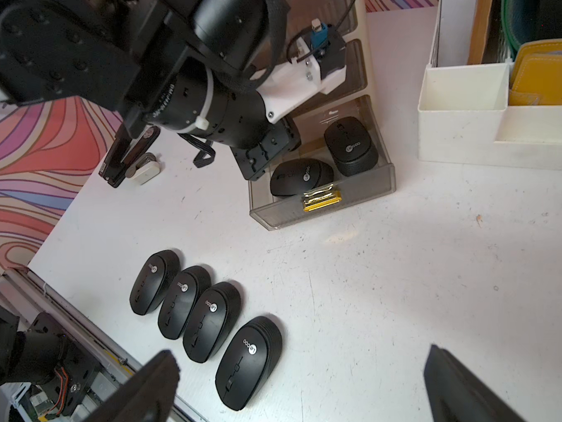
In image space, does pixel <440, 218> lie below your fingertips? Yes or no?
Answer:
No
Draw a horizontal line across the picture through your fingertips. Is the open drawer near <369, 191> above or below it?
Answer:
Above
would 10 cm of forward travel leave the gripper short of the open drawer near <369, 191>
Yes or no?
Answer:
Yes
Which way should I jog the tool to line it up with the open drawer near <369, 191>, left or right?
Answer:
right
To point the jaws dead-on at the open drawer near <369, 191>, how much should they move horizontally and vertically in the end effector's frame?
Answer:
Right by 8.2 cm and down by 6.3 cm
